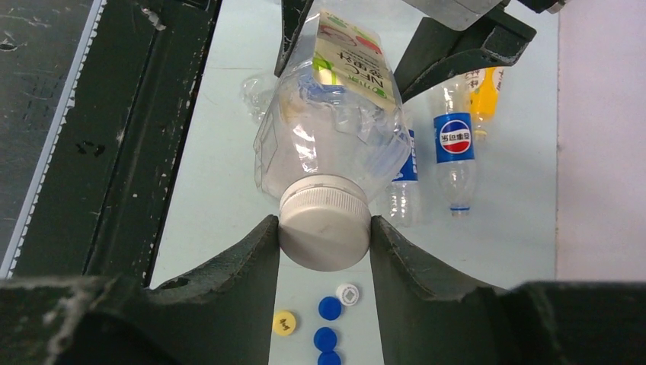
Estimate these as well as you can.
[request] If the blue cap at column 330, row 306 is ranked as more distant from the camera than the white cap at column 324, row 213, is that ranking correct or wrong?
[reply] correct
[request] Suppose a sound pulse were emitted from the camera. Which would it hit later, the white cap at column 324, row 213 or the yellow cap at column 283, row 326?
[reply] the yellow cap
